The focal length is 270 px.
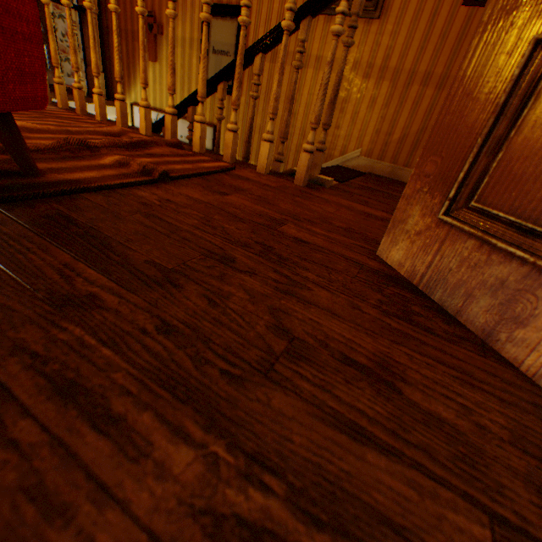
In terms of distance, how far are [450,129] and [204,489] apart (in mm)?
1119

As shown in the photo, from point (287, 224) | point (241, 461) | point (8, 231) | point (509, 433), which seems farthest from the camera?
point (287, 224)

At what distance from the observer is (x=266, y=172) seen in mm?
2174

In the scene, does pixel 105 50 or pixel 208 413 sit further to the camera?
pixel 105 50

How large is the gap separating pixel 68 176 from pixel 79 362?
1.07 metres

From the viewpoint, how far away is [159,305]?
642 millimetres

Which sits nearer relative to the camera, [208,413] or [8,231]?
[208,413]

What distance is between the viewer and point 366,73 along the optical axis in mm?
3178

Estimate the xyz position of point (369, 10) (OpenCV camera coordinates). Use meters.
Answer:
(1.06, -2.80, 2.91)

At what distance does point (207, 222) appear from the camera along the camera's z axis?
1.12 meters

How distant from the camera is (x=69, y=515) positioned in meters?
0.31

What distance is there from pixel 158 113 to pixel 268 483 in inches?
227

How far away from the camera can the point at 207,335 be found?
59 cm

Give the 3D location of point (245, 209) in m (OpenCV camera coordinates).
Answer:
(-0.13, -0.30, 1.35)

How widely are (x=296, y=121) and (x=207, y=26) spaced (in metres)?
1.97

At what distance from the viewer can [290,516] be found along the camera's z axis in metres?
0.35

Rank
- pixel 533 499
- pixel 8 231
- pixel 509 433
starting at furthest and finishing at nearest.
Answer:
pixel 8 231
pixel 509 433
pixel 533 499

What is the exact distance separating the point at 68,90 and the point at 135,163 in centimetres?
606

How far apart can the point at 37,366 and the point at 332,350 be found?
0.56 meters

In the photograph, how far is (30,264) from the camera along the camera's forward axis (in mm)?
677

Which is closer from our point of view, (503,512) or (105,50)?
(503,512)

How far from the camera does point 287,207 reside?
4.95 ft

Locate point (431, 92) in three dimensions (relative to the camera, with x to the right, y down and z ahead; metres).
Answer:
(1.75, -1.95, 2.96)
